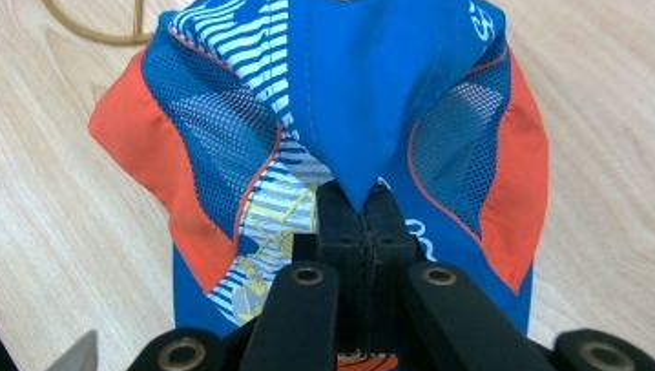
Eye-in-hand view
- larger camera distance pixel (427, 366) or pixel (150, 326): Pixel (150, 326).
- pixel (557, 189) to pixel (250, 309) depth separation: 103 mm.
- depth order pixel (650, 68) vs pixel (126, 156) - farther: Pixel (650, 68).
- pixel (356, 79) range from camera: 108 mm.
